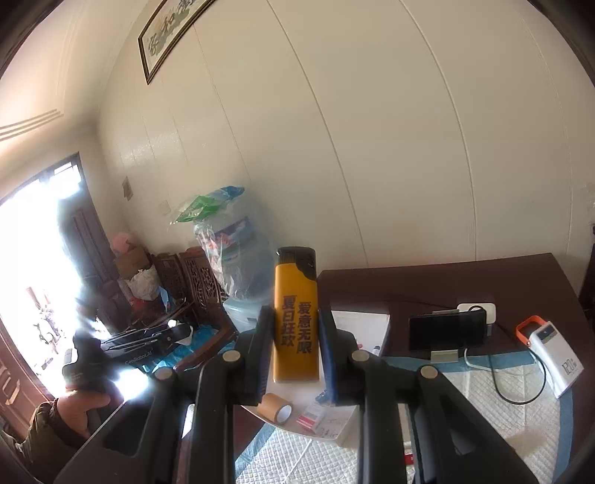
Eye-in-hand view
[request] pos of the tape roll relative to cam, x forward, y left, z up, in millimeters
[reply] (327, 36, -268)
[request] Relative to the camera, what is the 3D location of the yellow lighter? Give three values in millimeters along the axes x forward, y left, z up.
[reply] (112, 0, -33)
